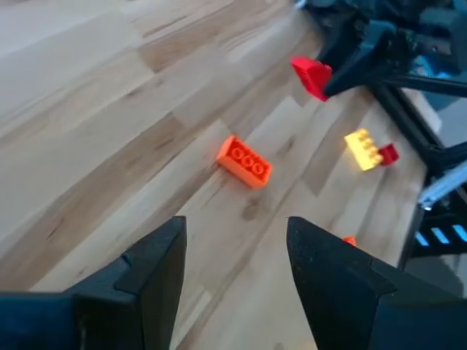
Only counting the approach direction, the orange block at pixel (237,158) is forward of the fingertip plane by 25.9 centimeters.
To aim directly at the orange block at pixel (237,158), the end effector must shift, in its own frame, down.
